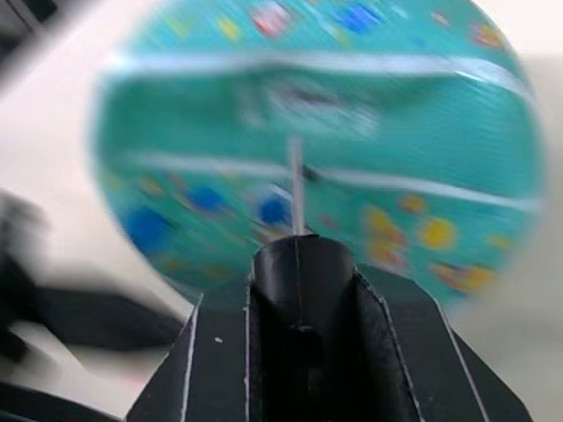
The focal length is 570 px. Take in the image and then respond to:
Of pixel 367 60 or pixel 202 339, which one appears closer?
pixel 202 339

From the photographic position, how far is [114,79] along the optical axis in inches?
9.25

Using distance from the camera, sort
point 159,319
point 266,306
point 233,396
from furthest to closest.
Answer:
point 159,319, point 266,306, point 233,396

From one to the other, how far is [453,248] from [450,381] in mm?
157

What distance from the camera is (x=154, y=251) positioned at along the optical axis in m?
0.250

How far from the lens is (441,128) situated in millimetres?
203

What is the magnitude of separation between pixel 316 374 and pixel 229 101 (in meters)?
0.160

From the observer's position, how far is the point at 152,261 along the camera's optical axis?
0.823 feet

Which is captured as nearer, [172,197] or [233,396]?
[233,396]

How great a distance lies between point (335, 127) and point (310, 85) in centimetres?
1.8

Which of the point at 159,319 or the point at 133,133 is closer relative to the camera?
the point at 159,319

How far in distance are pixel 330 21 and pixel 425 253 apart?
9.2 cm

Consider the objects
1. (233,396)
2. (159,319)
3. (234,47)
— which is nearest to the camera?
(233,396)

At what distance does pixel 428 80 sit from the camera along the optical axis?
7.81 inches

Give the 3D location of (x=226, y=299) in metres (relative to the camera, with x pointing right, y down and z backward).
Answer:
(-0.008, 0.013, -0.082)

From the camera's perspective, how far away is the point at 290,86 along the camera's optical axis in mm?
211

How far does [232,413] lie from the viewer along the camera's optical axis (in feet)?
0.199

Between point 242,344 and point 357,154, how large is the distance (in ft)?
0.499

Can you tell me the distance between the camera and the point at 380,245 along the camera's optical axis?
8.85 inches

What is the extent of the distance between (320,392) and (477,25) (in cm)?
16.9

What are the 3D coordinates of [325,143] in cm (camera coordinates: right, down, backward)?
(1.6, -2.5, -21.7)

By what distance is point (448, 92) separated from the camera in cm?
19.9

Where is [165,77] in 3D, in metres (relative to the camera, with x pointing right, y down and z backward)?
(-0.046, -0.053, -0.227)
